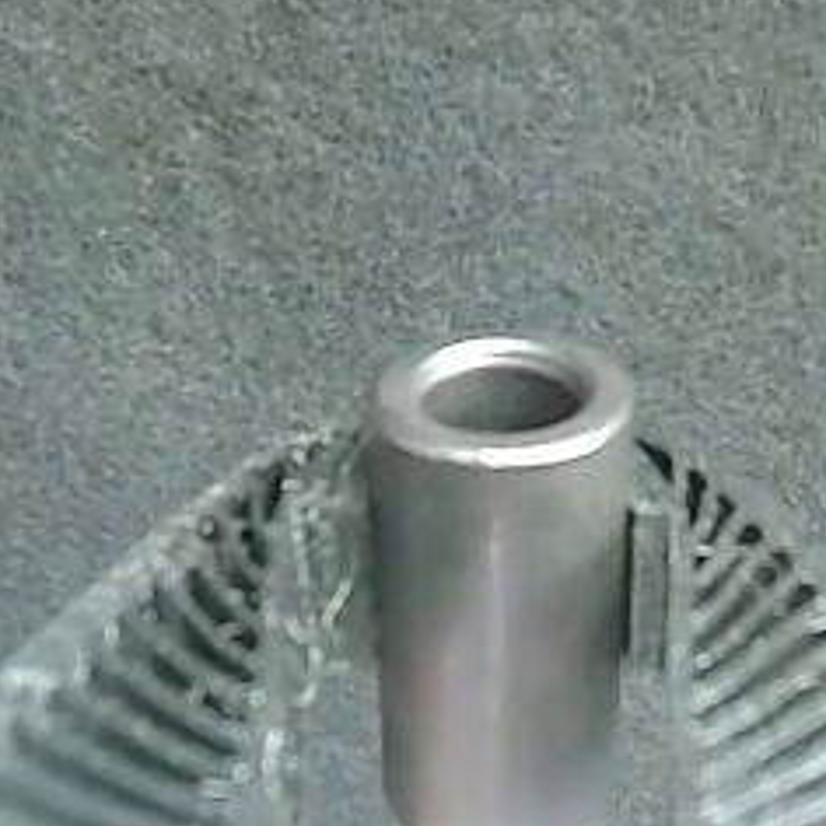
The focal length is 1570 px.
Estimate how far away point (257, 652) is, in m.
0.10
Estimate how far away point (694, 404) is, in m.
0.17
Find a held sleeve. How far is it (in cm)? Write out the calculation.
Location: (502, 614)
Edges: (373, 604), (625, 596)
Size in the image = sqrt((625 - 373)^2 + (604 - 596)^2) = 252 px
Real size ≈ 2.0 cm
Distance from the camera = focal length * real size / size in the image = 1570 * 2.0 / 252 = 12.5 cm
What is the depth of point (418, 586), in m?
0.12
